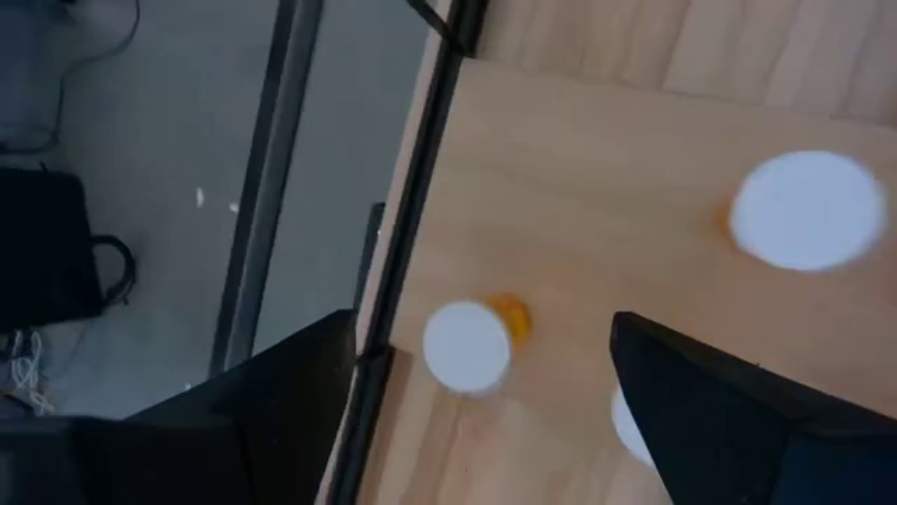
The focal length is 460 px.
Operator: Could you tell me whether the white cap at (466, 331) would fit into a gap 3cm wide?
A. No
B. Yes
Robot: A.
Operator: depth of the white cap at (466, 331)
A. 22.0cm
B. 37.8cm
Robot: A.
